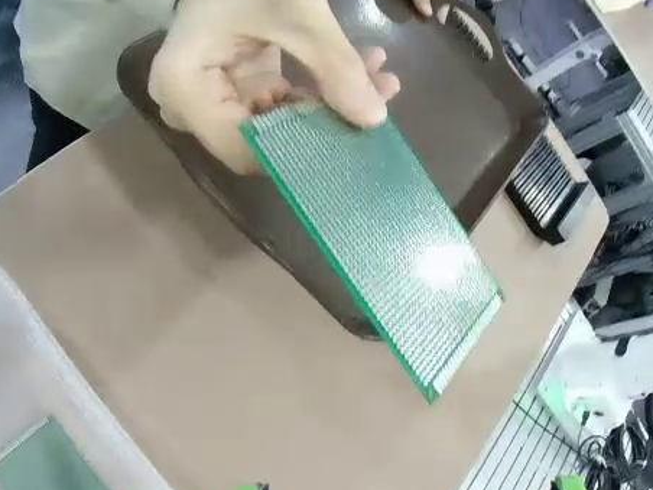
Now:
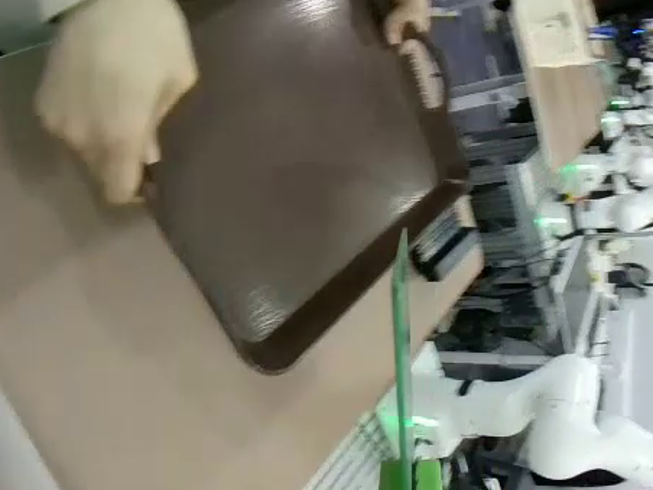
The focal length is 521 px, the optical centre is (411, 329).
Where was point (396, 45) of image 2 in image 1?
[433, 14]
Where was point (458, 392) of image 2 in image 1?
[617, 352]
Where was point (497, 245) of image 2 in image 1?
[631, 199]
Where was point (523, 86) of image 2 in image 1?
[605, 36]
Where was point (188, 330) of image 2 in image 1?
[313, 340]
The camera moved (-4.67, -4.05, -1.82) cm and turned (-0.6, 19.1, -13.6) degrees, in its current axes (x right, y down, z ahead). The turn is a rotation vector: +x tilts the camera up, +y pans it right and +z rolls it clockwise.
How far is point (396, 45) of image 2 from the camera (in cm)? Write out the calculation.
Same point in image 1: (433, 14)
Lens distortion: too large to triangulate
Estimated depth ≈ 53.8 cm
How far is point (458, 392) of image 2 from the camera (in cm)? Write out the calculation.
Same point in image 1: (617, 352)
Lens distortion: too large to triangulate
Estimated depth ≈ 103.3 cm
